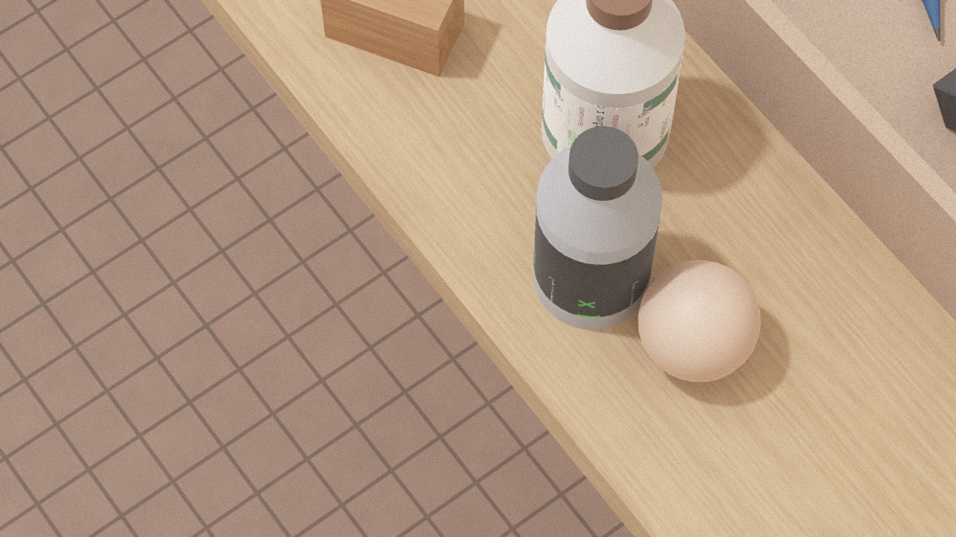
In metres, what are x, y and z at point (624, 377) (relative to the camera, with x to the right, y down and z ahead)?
(0.069, 0.052, 1.076)

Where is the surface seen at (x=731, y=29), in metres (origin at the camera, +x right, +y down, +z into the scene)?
(0.123, -0.116, 1.107)

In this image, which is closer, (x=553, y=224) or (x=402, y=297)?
(x=553, y=224)

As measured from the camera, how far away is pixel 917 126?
112.8cm

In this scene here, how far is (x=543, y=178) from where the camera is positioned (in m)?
1.02

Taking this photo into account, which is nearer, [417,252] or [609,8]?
[609,8]

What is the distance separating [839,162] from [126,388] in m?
1.05

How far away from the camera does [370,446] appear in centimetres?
198.4

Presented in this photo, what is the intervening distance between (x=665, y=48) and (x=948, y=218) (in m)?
0.15

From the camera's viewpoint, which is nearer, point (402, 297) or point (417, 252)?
point (417, 252)

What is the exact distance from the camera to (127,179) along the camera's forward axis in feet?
6.87

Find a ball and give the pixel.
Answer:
(699, 321)

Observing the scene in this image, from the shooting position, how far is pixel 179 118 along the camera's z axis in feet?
6.96

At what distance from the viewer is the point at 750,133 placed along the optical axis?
1130mm

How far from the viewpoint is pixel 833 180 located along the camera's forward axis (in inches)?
43.72

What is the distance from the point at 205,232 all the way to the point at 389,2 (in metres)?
0.99

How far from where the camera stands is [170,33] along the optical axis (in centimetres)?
215.8

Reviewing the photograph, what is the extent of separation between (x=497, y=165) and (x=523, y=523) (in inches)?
34.45
